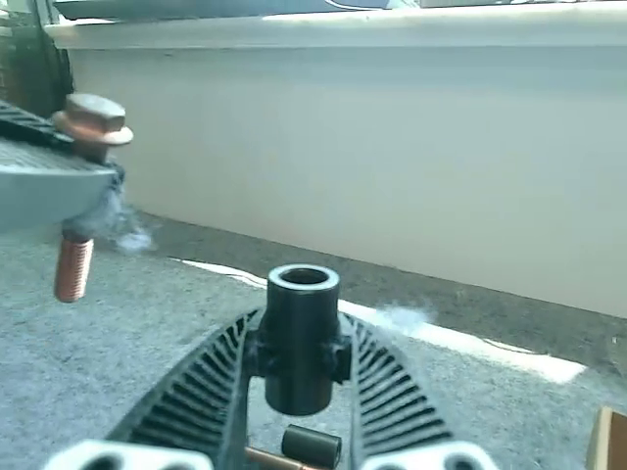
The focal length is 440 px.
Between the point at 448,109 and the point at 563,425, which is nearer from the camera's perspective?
the point at 563,425

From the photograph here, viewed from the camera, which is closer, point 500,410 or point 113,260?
point 500,410

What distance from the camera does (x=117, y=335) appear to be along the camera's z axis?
39.5 cm

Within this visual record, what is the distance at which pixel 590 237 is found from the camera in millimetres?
419

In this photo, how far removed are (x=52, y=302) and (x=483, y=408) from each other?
0.414 meters

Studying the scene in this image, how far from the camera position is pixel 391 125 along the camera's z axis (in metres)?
0.477

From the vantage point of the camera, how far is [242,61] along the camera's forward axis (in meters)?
0.539

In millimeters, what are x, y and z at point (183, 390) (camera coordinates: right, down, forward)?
(-28, 30, 87)

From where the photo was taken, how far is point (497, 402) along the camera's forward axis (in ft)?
1.044

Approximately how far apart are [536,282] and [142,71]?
0.573 meters

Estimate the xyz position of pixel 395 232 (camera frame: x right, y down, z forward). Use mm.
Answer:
(82, -4, 516)

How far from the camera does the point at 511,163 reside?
43.1 cm

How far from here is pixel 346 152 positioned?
1.684ft

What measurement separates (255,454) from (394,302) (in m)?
0.227

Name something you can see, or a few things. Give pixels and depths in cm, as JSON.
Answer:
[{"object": "upright sleeve", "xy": [301, 344], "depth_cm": 10.2}]

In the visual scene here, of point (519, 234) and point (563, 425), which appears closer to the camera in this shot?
point (563, 425)

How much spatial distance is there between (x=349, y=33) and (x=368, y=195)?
0.174m

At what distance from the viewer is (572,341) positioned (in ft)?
1.274
